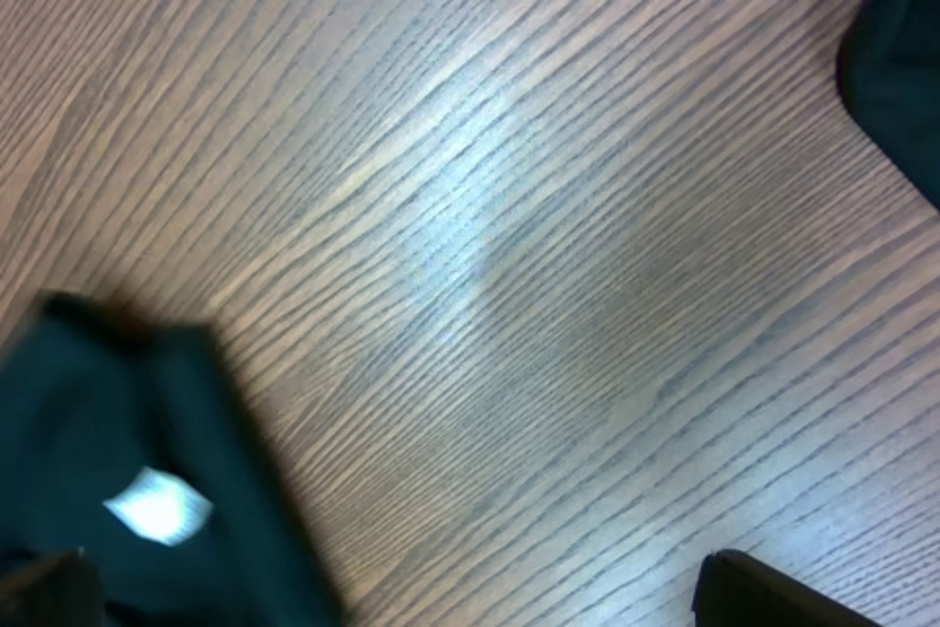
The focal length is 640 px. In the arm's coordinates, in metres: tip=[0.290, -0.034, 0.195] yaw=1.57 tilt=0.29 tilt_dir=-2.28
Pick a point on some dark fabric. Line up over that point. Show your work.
Dark fabric: pixel (104, 400)
Where the gripper would land: (499, 321)
Gap right in the picture ≈ -0.199 m
Gap up in the picture ≈ -0.047 m
Picture right, in the arm's axes = (cos(yaw), sin(yaw)) = (cos(1.57), sin(1.57)) = (0.001, 1.000)
Picture up, in the arm's axes = (-sin(yaw), cos(yaw)) = (-1.000, 0.001)
Move = gap right × picture right + gap up × picture up = -0.199 × (0.001, 1.000) + (-0.047) × (-1.000, 0.001) = (0.047, -0.199) m
New position = tip + move = (0.290, -0.034) + (0.047, -0.199) = (0.337, -0.233) m
Length of the move = √(0.047² + (-0.199)²) = 0.204 m
Lined up to begin with (within 0.02 m)? 0.204 ≥ 0.02, so no
